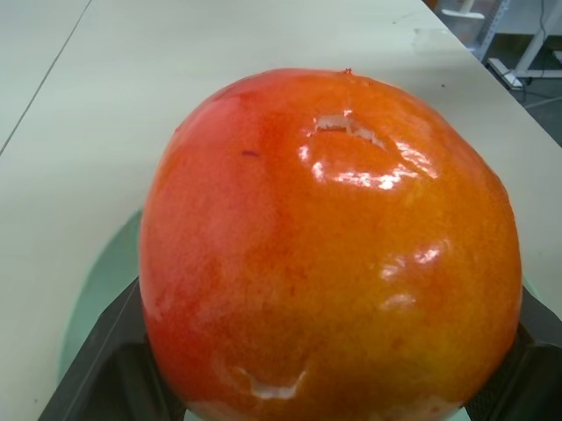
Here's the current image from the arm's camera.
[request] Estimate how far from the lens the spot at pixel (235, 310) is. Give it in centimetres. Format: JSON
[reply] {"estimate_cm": 5.2}
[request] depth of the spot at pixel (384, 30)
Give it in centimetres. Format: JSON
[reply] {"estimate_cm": 37.6}
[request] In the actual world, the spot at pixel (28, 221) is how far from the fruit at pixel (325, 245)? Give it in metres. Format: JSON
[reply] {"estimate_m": 0.210}
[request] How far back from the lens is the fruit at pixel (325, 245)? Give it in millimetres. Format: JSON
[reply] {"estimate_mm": 51}
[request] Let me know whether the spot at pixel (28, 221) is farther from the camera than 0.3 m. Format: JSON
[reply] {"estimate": false}
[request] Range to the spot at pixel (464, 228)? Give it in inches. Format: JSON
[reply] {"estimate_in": 2.2}
